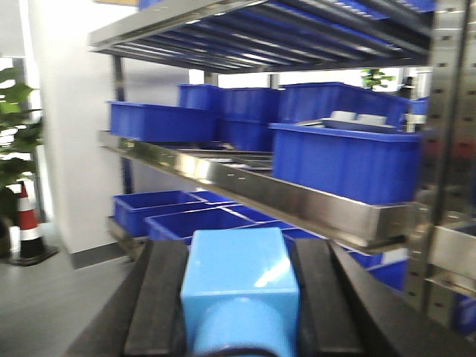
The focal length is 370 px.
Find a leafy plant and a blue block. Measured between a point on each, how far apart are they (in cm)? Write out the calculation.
Leafy plant: at (20, 134), depth ≈ 251.5 cm
Blue block: at (242, 305), depth ≈ 8.6 cm
Difference across the image ≈ 149.3 cm
Depth difference = 251.5 - 8.6 = 242.9 cm
Distance = sqrt(difference across the image^2 + depth difference^2) = sqrt(149.3^2 + 242.9^2) = 285.1 cm
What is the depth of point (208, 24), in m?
1.287
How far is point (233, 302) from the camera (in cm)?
8.7
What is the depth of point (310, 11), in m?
1.137
